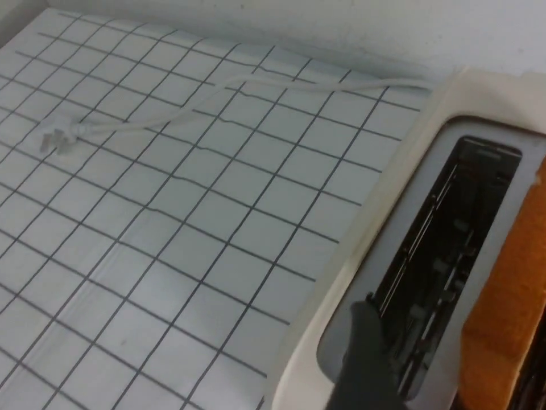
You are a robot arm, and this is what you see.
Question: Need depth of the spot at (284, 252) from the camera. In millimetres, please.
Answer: 437 mm

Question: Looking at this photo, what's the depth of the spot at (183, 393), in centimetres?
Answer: 37.8 cm

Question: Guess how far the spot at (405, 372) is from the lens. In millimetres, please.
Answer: 203 mm

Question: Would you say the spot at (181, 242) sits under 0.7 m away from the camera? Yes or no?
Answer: Yes

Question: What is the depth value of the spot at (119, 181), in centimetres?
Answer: 51.8 cm

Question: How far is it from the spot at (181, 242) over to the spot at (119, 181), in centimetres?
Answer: 10.9 cm

